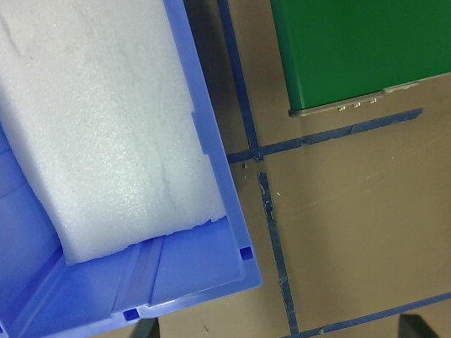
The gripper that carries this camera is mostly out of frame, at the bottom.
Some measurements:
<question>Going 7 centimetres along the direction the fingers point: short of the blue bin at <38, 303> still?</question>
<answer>yes</answer>
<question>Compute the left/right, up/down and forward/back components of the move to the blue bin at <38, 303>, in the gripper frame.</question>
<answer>Using the gripper's own axes, the move from the fingertips to the blue bin at <38, 303> is 0.186 metres to the left, 0.059 metres down and 0.160 metres forward.</answer>
